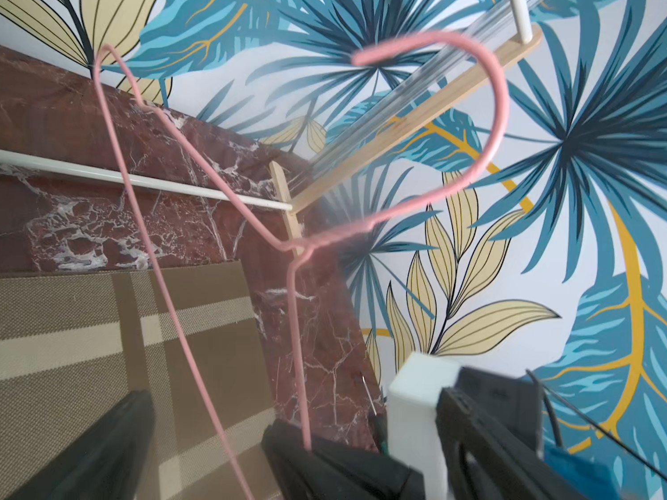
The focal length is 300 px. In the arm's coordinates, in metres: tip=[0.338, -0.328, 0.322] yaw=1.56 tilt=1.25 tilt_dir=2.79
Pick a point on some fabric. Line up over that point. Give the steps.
Fabric: pixel (49, 345)
Going straight down, the gripper lands at: (52, 445)
Offset right in the image ≈ -0.034 m
Offset up in the image ≈ 0.075 m
Image right, in the arm's axes = (cos(yaw), sin(yaw)) = (cos(1.56), sin(1.56)) = (0.011, 1.000)
Image up, in the arm's axes = (-sin(yaw), cos(yaw)) = (-1.000, 0.011)
Move = offset right × image right + offset up × image up = -0.034 × (0.011, 1.000) + 0.075 × (-1.000, 0.011) = (-0.075, -0.033) m
Target = tip + move = (0.338, -0.328) + (-0.075, -0.033) = (0.263, -0.361) m
Distance to move = √((-0.075)² + (-0.033)²) = 0.082 m
Already lined up (within 0.02 m)? 0.082 ≥ 0.02, so no
